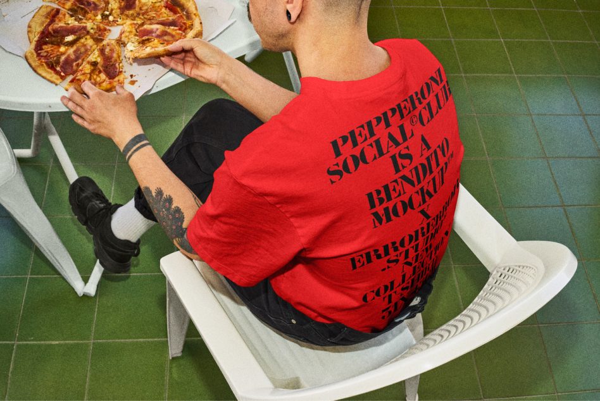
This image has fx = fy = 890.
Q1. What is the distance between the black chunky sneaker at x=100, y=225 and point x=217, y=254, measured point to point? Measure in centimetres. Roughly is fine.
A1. around 60 centimetres

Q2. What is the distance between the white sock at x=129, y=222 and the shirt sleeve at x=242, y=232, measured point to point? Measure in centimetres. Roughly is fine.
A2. around 57 centimetres

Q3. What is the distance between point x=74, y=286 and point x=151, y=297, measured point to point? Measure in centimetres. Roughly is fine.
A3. around 21 centimetres

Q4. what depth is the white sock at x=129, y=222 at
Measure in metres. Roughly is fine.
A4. around 2.05 metres

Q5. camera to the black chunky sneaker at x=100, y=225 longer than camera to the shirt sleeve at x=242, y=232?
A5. yes

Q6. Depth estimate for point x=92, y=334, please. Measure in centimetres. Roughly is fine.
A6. around 232 centimetres

